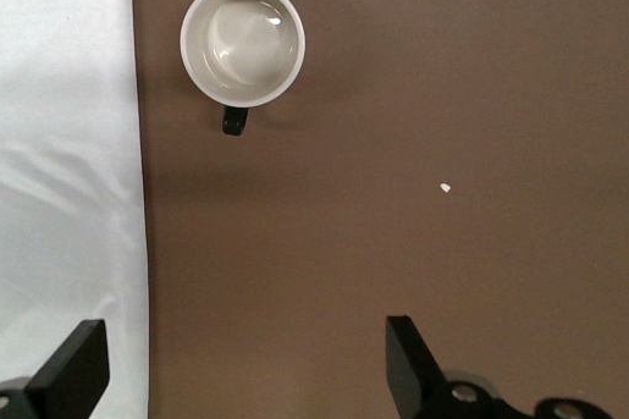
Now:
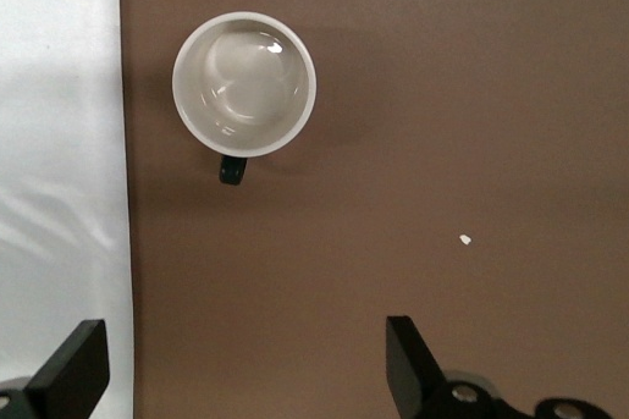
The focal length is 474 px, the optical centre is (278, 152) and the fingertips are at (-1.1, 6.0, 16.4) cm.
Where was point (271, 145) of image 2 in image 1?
[268, 96]
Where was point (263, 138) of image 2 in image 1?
[260, 92]
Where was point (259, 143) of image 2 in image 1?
[257, 95]
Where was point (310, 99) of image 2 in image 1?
[300, 55]
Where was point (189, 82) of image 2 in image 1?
[195, 45]
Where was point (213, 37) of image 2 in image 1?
[215, 5]
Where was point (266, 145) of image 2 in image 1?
[264, 96]
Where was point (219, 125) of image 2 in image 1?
[222, 82]
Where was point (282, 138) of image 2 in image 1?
[277, 89]
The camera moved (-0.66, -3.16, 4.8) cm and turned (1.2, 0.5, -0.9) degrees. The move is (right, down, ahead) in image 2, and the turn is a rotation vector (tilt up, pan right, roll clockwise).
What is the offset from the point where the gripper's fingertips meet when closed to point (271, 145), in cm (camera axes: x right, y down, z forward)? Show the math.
Match in image 1: (268, 96)
Lens distortion: small
Corrected for the turn = (268, 96) rotated by (-1.2, -0.5, 0.9) degrees = (265, 106)
Shift in y = 106 - 145 = -39 px
Pixels from centre = 106 - 152 = -46 px
Depth = (focal length × move down - pixels from centre × move ahead) / shift = (474 × (-3.16) - (-46) × 4.8) / (-39) = (-1497.84 - (-220.8)) / (-39) = -1277.04 / (-39) = 32.7 cm
Right of the camera = (x - centre x) × depth / focal length = (271 - 278) × 32.7 / 474 = -0.5 cm
Down from the camera = (y - centre y) × depth / focal length = (145 - 152) × 32.7 / 474 = -0.5 cm
Offset = (right, down, depth) - fingertips = (-0.5, -0.5, 32.7) - (-1.1, 6.0, 16.4) = (0.6, -6.5, 16.3) cm
If I closed now, would that point be between the fingertips? no
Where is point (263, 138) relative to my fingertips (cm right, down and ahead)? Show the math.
Match in image 1: (260, 92)
Lens distortion: small
Corrected for the turn = (260, 92) rotated by (-1.2, -0.5, 0.9) degrees = (257, 102)
Shift in y = 102 - 138 = -36 px
Pixels from centre = 102 - 152 = -50 px
Depth = (focal length × move down - pixels from centre × move ahead) / shift = (474 × (-3.16) - (-50) × 4.8) / (-36) = (-1497.84 - (-240)) / (-36) = -1257.84 / (-36) = 34.9 cm
Right of the camera = (x - centre x) × depth / focal length = (263 - 278) × 34.9 / 474 = -1.1 cm
Down from the camera = (y - centre y) × depth / focal length = (138 - 152) × 34.9 / 474 = -1.0 cm
Offset = (right, down, depth) - fingertips = (-1.1, -1.0, 34.9) - (-1.1, 6.0, 16.4) = (0.0, -7.0, 18.5) cm
If I closed now, would that point be between the fingertips? no
